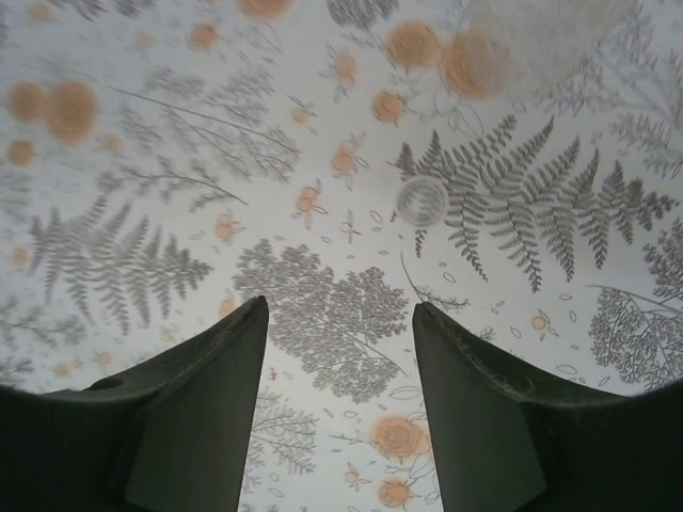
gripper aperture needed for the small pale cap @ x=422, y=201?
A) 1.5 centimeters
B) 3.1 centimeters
B
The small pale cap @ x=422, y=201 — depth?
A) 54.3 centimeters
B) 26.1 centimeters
B
